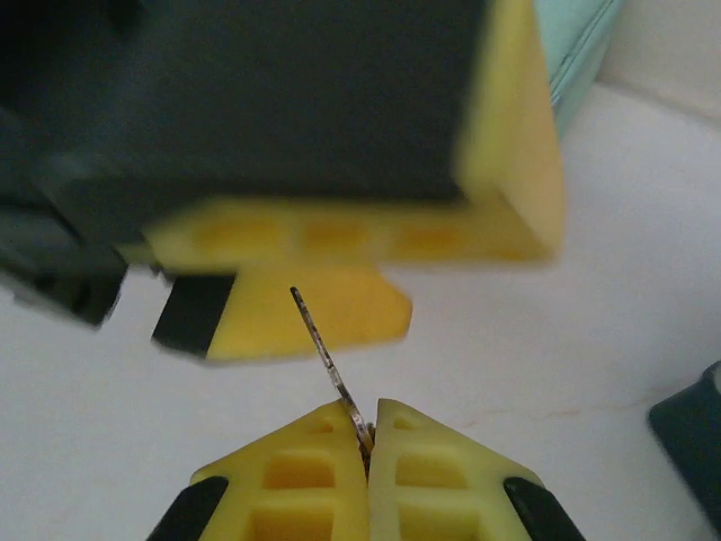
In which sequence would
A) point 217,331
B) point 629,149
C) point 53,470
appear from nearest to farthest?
point 217,331 → point 53,470 → point 629,149

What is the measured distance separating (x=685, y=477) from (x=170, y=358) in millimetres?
328

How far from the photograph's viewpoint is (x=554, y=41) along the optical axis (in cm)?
33.0

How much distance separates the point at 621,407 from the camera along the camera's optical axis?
273mm

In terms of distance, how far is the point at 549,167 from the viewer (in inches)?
2.50

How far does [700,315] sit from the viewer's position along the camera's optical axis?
301 millimetres

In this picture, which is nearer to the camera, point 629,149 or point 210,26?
point 210,26

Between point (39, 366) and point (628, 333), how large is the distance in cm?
41.6

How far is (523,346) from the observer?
0.980 ft

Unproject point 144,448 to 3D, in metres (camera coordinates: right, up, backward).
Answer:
(-0.137, -0.114, -0.281)

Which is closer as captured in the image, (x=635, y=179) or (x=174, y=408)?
(x=174, y=408)

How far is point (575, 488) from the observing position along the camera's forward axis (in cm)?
25.0

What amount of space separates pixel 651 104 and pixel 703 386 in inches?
12.77

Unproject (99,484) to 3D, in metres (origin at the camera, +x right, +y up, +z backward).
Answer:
(-0.160, -0.132, -0.271)

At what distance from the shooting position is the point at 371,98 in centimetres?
4.3

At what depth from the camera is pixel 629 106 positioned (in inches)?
16.51
